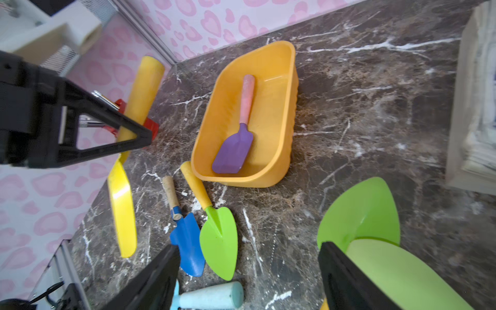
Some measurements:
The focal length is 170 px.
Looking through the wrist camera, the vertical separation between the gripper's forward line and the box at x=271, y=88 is 4 centimeters up.
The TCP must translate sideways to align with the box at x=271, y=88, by 5 centimeters right.
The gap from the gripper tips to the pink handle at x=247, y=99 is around 29 centimeters.
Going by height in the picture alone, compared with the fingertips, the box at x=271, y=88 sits higher.
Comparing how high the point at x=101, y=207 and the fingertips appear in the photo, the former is higher.
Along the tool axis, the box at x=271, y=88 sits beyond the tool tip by 31 centimeters.
